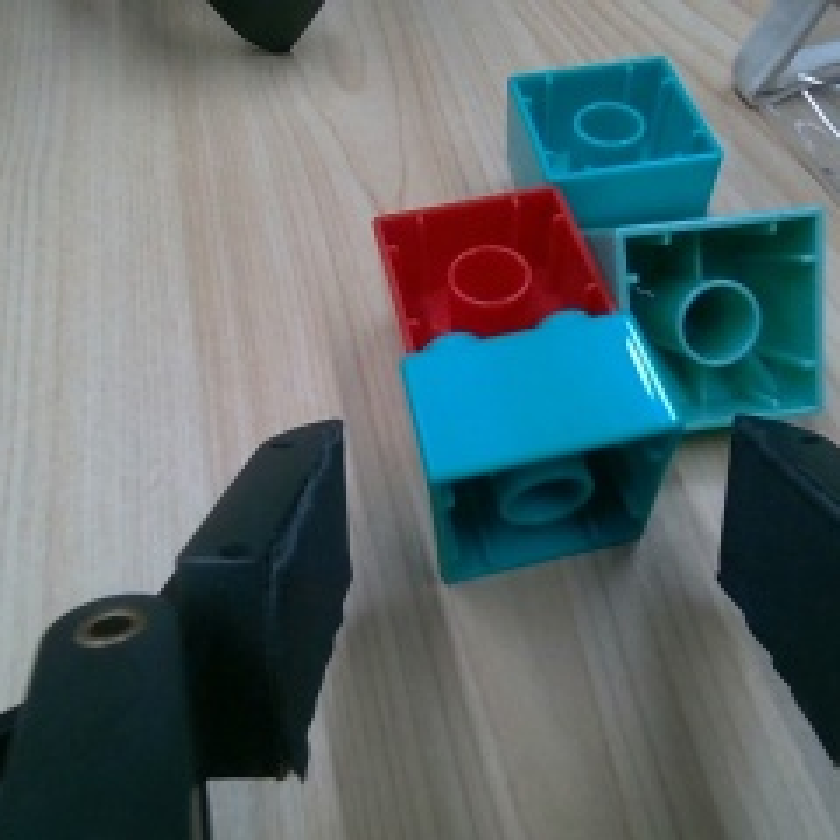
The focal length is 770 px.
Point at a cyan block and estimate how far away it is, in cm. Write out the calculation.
Pixel: (540, 407)
Edges: (424, 464), (678, 414)
Size in the image = sqrt((678 - 424)^2 + (464 - 414)^2) = 259 px
True size ≈ 3.1 cm
Distance from the camera = focal length * true size / size in the image = 770 * 3.1 / 259 = 9.2 cm
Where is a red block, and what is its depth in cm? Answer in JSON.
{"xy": [488, 264], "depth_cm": 11.9}
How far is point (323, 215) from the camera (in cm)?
15.8
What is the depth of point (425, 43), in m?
0.192
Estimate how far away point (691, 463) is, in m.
0.124
